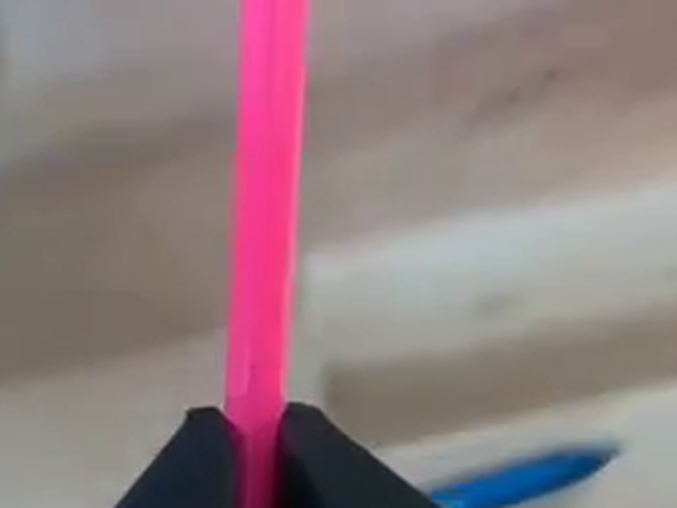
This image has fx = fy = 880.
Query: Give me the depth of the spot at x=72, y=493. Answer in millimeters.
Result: 165 millimeters
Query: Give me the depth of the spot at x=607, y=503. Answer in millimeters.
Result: 203 millimeters
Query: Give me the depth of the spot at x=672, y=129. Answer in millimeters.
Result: 202 millimeters
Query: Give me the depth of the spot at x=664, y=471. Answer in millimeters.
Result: 207 millimeters
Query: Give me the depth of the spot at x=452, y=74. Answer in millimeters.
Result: 186 millimeters
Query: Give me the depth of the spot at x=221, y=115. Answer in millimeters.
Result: 171 millimeters
